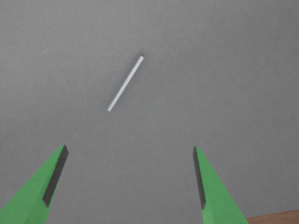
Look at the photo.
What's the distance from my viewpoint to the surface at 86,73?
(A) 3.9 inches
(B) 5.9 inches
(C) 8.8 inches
C
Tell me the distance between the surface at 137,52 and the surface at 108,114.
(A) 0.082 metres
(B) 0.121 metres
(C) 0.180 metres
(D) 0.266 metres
A
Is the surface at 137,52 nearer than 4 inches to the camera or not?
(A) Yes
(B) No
B
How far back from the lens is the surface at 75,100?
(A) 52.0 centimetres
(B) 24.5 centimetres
B
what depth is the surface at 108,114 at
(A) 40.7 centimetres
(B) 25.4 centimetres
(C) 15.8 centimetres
B
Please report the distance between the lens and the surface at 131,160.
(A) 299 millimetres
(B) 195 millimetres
A
